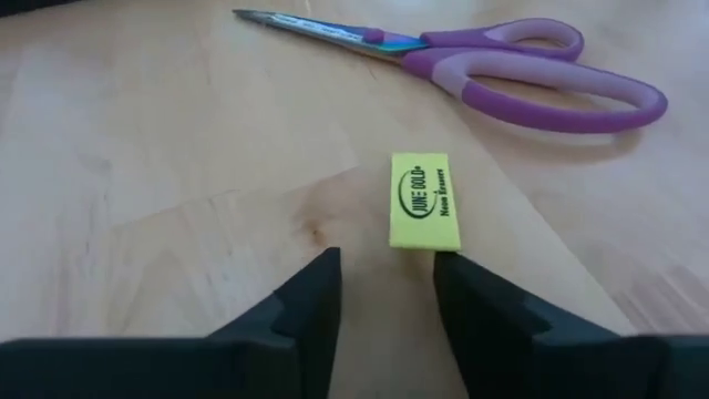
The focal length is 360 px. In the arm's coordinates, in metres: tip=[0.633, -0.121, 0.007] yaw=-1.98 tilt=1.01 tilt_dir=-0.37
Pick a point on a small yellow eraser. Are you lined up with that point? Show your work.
Small yellow eraser: at (421, 202)
Going straight down, the gripper lands at: (390, 265)
Offset right in the image ≈ 0.009 m
Offset up in the image ≈ 0.009 m
Image right, in the arm's axes = (cos(yaw), sin(yaw)) = (cos(-1.98), sin(-1.98)) = (-0.398, -0.917)
Image up, in the arm's axes = (-sin(yaw), cos(yaw)) = (0.917, -0.398)
Move = offset right × image right + offset up × image up = 0.009 × (-0.398, -0.917) + 0.009 × (0.917, -0.398) = (0.005, -0.012) m
New position = tip + move = (0.633, -0.121) + (0.005, -0.012) = (0.638, -0.133) m
Distance to move = √(0.005² + (-0.012)²) = 0.013 m
Lined up (within 0.02 m)? 0.013 < 0.02, so yes
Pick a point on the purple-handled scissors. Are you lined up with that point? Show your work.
Purple-handled scissors: at (499, 67)
Going straight down, the gripper lands at: (390, 265)
Offset right in the image ≈ 0.044 m
Offset up in the image ≈ 0.071 m
Image right, in the arm's axes = (cos(yaw), sin(yaw)) = (cos(-1.98), sin(-1.98)) = (-0.398, -0.917)
Image up, in the arm's axes = (-sin(yaw), cos(yaw)) = (0.917, -0.398)
Move = offset right × image right + offset up × image up = 0.044 × (-0.398, -0.917) + 0.071 × (0.917, -0.398) = (0.048, -0.069) m
New position = tip + move = (0.633, -0.121) + (0.048, -0.069) = (0.681, -0.190) m
Distance to move = √(0.048² + (-0.069)²) = 0.084 m
Lined up (within 0.02 m)? 0.084 ≥ 0.02, so no
